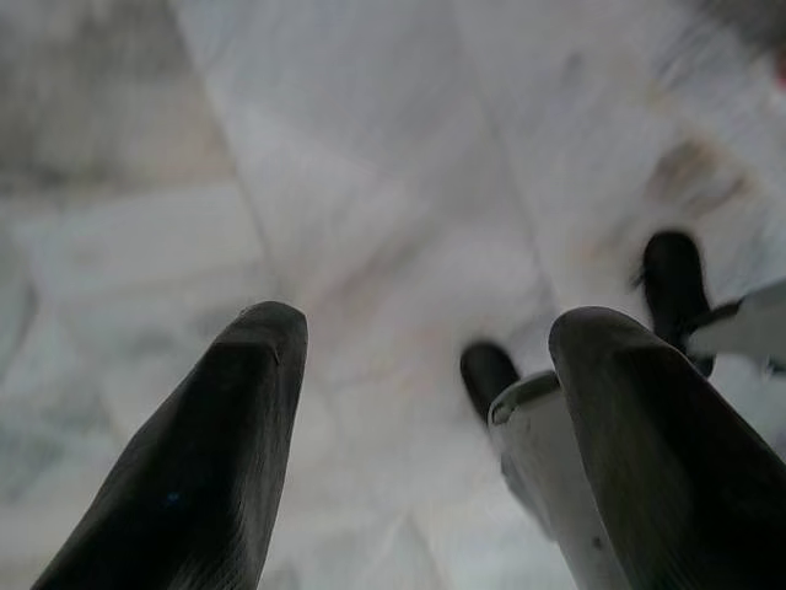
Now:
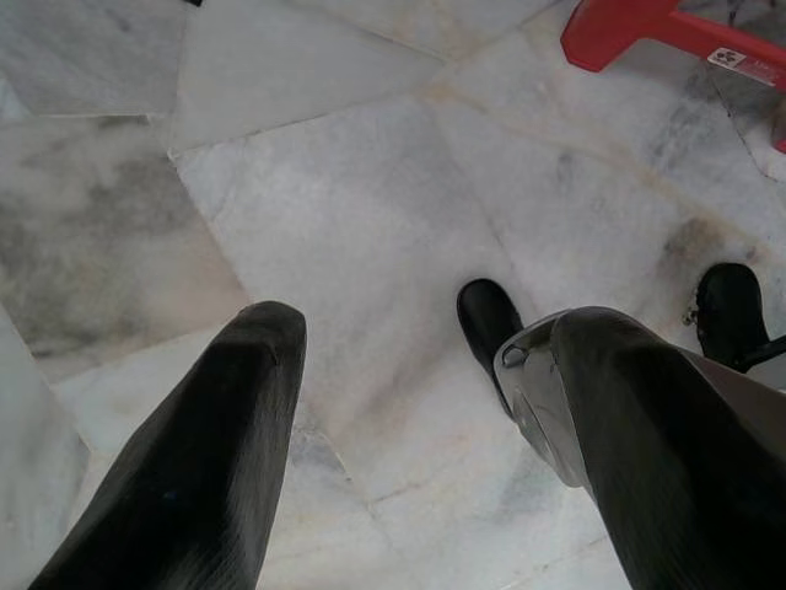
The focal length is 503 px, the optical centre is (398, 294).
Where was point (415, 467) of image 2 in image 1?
[379, 356]
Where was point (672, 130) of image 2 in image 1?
[681, 49]
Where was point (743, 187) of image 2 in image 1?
[741, 116]
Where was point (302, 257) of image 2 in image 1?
[294, 124]
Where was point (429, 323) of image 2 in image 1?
[413, 210]
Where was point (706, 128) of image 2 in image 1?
[715, 51]
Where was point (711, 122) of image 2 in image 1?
[721, 44]
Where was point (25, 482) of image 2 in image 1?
out of view
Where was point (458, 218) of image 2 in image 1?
[458, 106]
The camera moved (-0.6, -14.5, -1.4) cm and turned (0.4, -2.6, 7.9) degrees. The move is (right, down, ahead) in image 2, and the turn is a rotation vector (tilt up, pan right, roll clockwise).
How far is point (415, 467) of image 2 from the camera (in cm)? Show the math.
Same point in image 1: (379, 356)
Lens distortion: small
Corrected for the turn = (379, 356) rotated by (-0.4, 2.6, -7.9) degrees = (411, 360)
Disparity in y = 360 − 467 = -107 px
Pixels from centre = 360 − 294 = 66 px
Depth = (focal length × move down − pixels from centre × move ahead) ÷ disparity = (503 × (-14.5) − 66 × (-1.4)) ÷ (-107) = (-7293.5 − (-92.4)) ÷ (-107) = -7201.1 ÷ (-107) = 67.3 cm
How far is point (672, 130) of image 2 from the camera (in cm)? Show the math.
Same point in image 1: (681, 49)
Lens distortion: small
Corrected for the turn = (681, 49) rotated by (-0.4, 2.6, -7.9) degrees = (673, 8)
Disparity in y = 8 − 130 = -122 px
Pixels from centre = 8 − 294 = -286 px
Depth = (focal length × move down − pixels from centre × move ahead) ÷ disparity = (503 × (-14.5) − (-286) × (-1.4)) ÷ (-122) = (-7293.5 − 400.4) ÷ (-122) = -7693.9 ÷ (-122) = 63.1 cm
